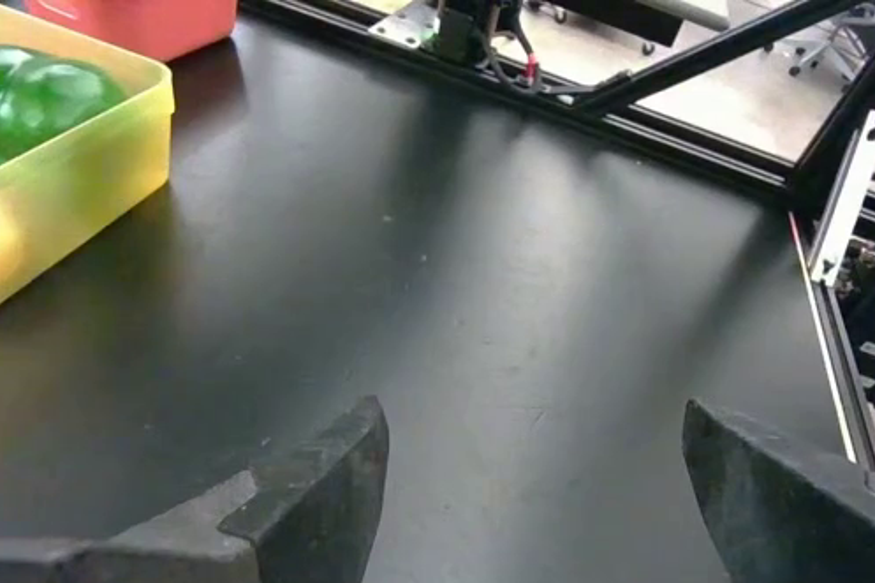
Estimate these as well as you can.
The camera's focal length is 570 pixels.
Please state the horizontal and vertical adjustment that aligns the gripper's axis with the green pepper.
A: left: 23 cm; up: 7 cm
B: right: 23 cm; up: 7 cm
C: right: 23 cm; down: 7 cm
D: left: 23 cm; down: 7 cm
A
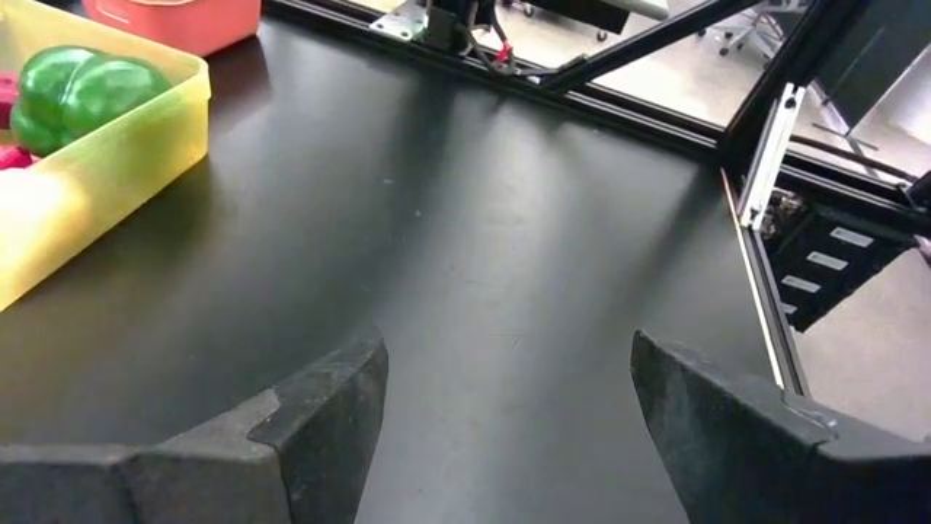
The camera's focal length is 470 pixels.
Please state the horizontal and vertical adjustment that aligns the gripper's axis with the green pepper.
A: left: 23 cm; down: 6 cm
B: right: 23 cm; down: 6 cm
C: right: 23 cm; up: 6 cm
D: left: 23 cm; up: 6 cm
D
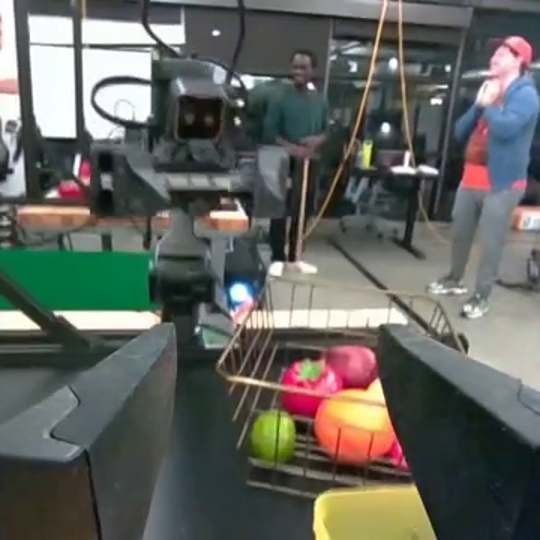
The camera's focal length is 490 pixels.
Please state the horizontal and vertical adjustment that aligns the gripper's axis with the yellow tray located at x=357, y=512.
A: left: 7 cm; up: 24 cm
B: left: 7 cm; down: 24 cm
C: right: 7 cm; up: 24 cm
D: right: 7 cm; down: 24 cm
D
